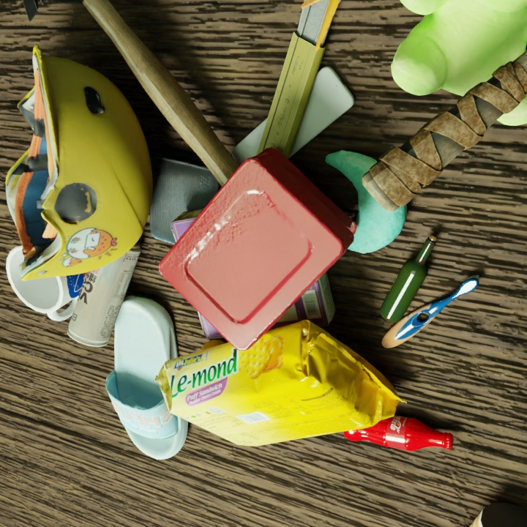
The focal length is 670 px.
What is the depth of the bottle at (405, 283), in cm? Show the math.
Edge pixels: (434, 235), (387, 320)
Physical size ~ 9.7 cm
Apparent size = sqrt((434 - 387)**2 + (320 - 235)**2) = 97 px
Distance = focal length * physical size / apparent size = 670 * 9.7 / 97 = 67.0 cm
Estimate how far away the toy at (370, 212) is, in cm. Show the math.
Edge pixels: (346, 150), (372, 252)
Physical size ~ 10.3 cm
Apparent size = sqrt((372 - 346)**2 + (252 - 150)**2) = 105 px
Distance = focal length * physical size / apparent size = 670 * 10.3 / 105 = 65.7 cm
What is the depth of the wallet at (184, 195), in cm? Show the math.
Edge pixels: (170, 158), (170, 244)
Physical size ~ 9.7 cm
Apparent size = 244 - 158 = 86 px
Distance = focal length * physical size / apparent size = 670 * 9.7 / 86 = 75.6 cm
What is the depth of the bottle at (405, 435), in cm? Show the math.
Edge pixels: (345, 431), (451, 448)
Physical size ~ 11.9 cm
Apparent size = sqrt((451 - 345)**2 + (448 - 431)**2) = 107 px
Distance = focal length * physical size / apparent size = 670 * 11.9 / 107 = 74.5 cm
